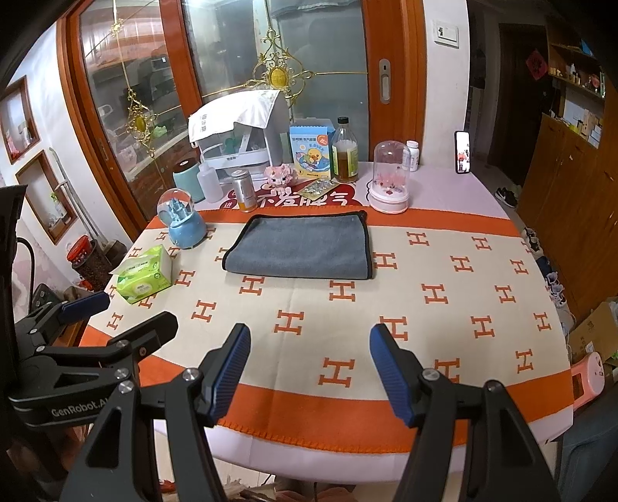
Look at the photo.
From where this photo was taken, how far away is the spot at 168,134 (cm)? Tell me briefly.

About 81.1 cm.

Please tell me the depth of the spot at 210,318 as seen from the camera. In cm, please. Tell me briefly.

About 40.8 cm.

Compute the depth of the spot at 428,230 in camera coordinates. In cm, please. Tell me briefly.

Roughly 50.4 cm.

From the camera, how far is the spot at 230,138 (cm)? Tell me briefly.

Around 64.9 cm.

